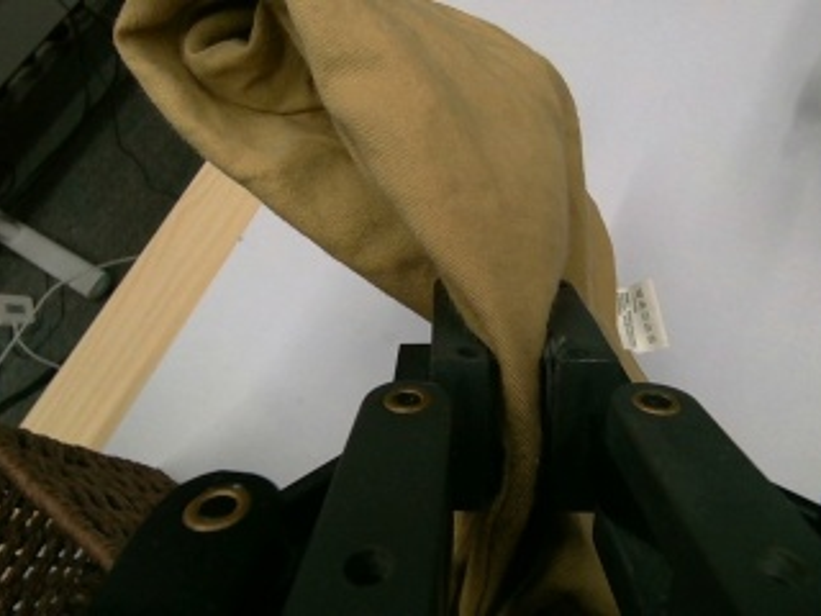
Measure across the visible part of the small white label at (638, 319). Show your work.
True span: about 3.8 cm
Opposite edges: (630, 286), (647, 351)
Span in pixels = sqrt((647 - 630)^2 + (351 - 286)^2) = 67 px
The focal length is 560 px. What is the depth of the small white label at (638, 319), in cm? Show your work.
Depth = focal length * true span / span in pixels = 560 * 3.8 / 67 = 31.8 cm
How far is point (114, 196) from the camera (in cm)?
137.7
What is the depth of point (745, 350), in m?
0.284
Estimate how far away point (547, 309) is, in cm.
9.8
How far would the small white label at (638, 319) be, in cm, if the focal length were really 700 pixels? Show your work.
Depth = focal length * true span / span in pixels = 700 * 3.8 / 67 = 39.7 cm
